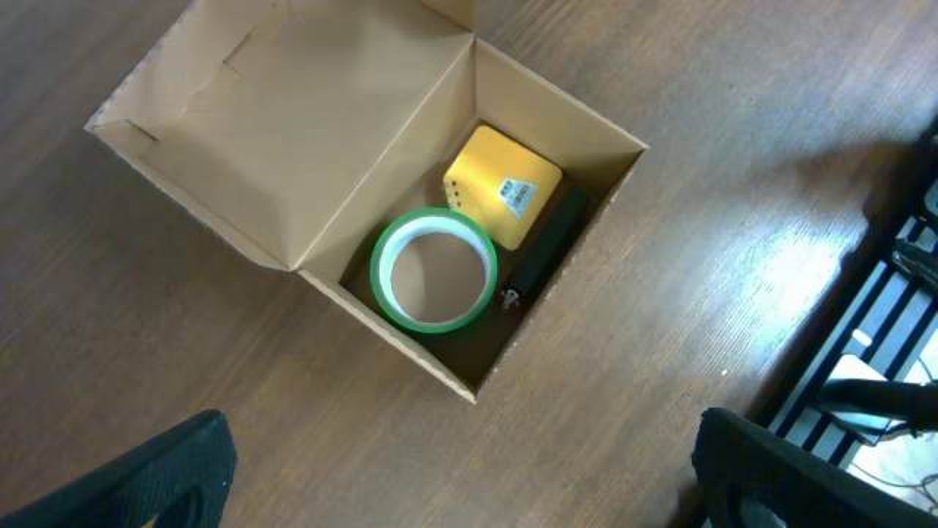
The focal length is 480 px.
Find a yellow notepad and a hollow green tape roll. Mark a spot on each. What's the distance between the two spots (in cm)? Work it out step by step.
Yellow notepad: pixel (500, 181), depth ≈ 38.0 cm
Hollow green tape roll: pixel (421, 222), depth ≈ 34.8 cm
Offset in the image plane ≈ 7.0 cm
Depth offset = 38.0 − 34.8 = 3.2 cm
Straight-line distance = √(offset in the image plane² + depth offset²) = √(7.0² + 3.2²) = 7.7 cm
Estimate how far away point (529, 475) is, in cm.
35.8
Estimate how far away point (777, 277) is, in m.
0.382
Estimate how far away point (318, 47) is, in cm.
31.3
